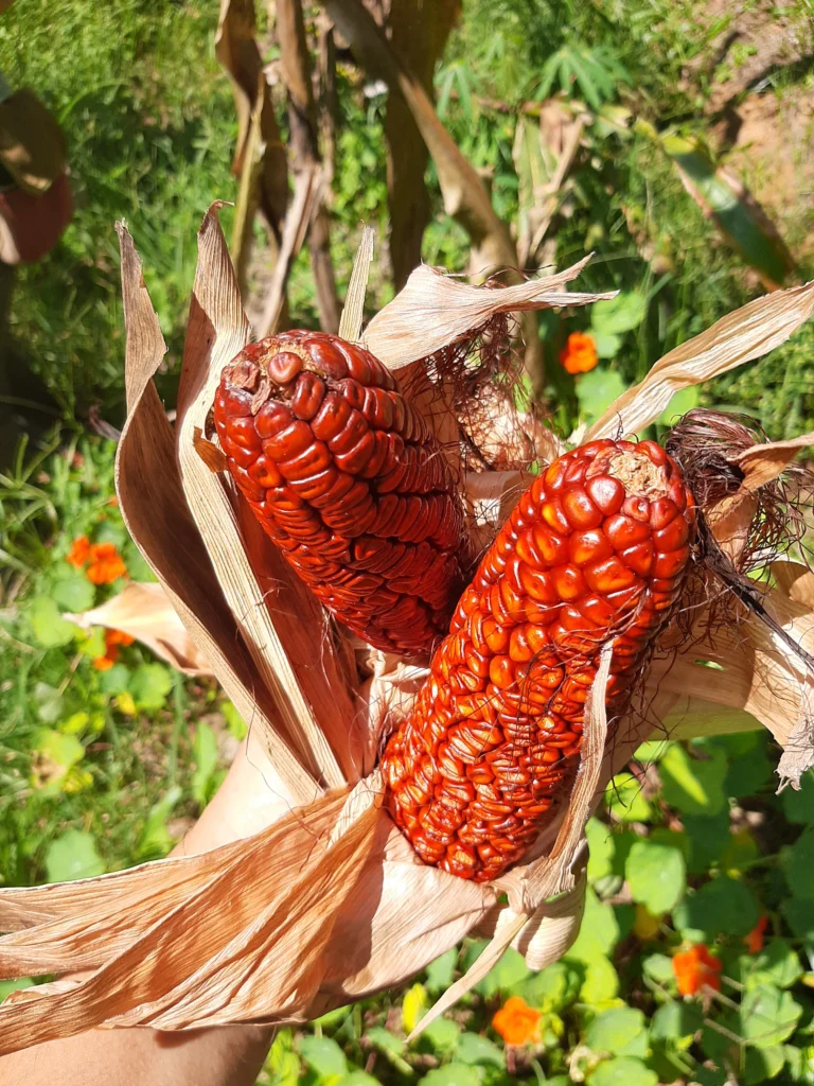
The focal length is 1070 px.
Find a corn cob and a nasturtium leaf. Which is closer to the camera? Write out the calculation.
Corn cob: pixel (538, 652), depth ≈ 33.2 cm
Nasturtium leaf: pixel (717, 911), depth ≈ 55.7 cm
Compare the depths: 33.2 < 55.7
Closer: corn cob
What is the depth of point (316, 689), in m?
0.45
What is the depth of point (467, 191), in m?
0.65
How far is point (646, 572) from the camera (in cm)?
30.4
